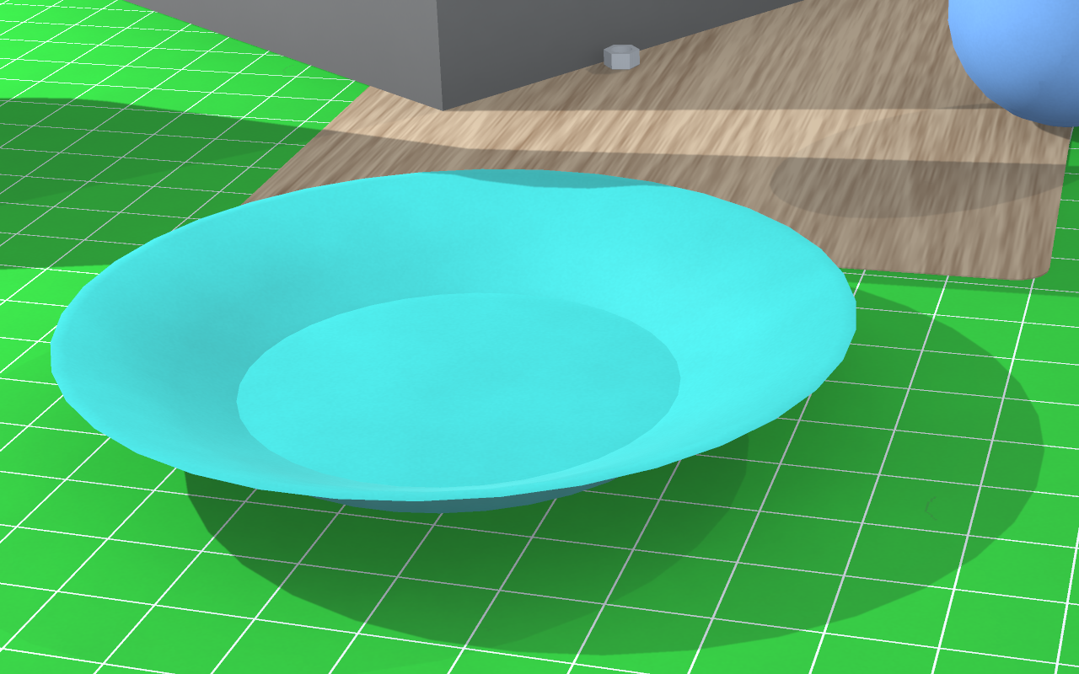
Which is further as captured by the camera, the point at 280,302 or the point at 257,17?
the point at 257,17

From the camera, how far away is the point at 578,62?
0.666 metres

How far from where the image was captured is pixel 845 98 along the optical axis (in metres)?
0.632

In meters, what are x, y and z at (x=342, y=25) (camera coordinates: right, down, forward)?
(-0.060, -0.095, 0.661)

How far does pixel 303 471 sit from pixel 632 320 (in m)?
0.097

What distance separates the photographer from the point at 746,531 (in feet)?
1.330

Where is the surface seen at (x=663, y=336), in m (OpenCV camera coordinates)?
(0.027, 0.000, 0.475)

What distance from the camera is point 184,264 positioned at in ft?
1.607

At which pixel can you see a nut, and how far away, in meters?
(621, 56), 0.663 meters

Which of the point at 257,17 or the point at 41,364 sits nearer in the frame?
the point at 41,364

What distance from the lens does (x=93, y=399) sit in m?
0.422

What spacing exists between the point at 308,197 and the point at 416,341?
0.192ft

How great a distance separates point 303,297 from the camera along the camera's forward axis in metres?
0.495

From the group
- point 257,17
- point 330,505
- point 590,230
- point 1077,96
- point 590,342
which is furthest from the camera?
point 257,17

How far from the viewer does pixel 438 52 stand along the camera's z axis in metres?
0.628

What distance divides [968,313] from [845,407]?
2.22 inches

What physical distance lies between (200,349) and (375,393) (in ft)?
0.137

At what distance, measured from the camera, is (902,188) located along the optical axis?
0.564 meters
